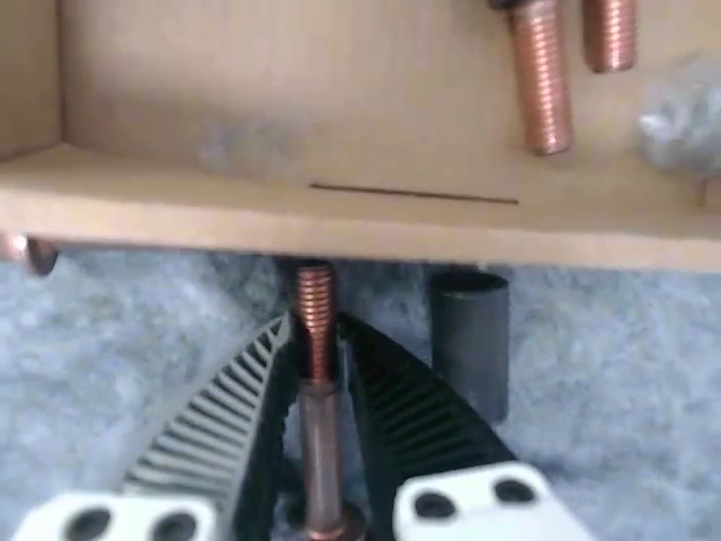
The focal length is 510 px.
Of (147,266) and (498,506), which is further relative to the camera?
(147,266)

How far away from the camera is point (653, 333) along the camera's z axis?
129mm

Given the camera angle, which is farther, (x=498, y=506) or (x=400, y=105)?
(x=400, y=105)

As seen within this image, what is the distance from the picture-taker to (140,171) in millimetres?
98

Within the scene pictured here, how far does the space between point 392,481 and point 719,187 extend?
0.354 feet

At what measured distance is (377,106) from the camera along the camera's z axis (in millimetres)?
116

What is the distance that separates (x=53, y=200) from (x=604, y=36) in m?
0.113

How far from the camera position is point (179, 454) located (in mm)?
84

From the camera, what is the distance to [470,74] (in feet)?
0.383

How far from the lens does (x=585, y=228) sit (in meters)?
0.090

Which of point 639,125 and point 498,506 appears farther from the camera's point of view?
point 639,125

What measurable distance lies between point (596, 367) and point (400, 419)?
0.211 feet

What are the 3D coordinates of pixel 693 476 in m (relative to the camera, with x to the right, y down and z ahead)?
(0.092, 0.057, 0.140)

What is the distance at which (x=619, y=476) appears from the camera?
0.451 feet

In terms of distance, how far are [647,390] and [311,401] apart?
0.087m

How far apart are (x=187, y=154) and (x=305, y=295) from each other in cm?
4.1

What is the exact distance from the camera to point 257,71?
11.2 cm

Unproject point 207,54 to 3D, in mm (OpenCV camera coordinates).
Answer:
(-33, -46, 110)

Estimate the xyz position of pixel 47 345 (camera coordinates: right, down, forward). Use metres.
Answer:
(-0.072, 0.018, 0.117)

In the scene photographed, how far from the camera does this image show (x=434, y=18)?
115 millimetres
